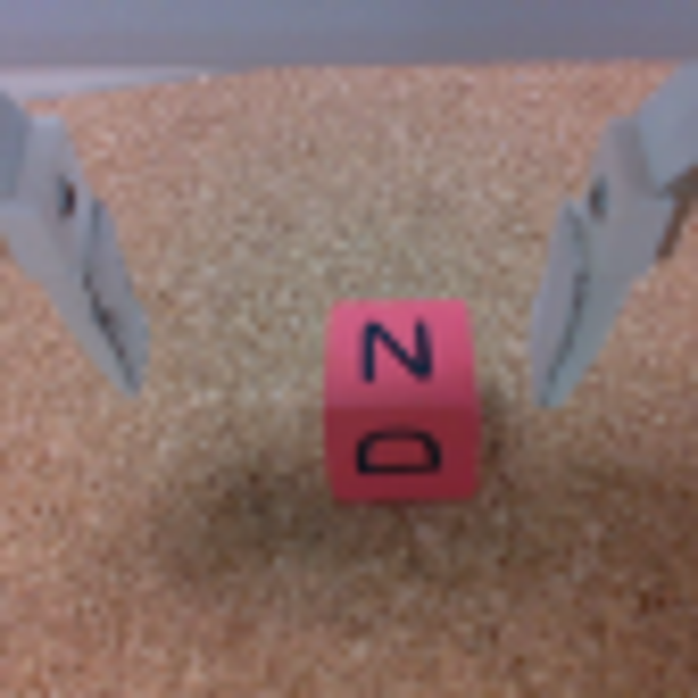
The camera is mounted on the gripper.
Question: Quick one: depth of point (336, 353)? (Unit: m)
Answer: approx. 0.203 meters

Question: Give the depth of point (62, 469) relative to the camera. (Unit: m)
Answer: approx. 0.229 meters

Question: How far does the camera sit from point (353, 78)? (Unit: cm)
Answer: approx. 37.4 centimeters

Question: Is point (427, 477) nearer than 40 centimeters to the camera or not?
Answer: yes

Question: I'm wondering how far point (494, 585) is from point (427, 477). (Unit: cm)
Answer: approx. 2.9 centimeters

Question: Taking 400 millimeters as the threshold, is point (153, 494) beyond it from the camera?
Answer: no

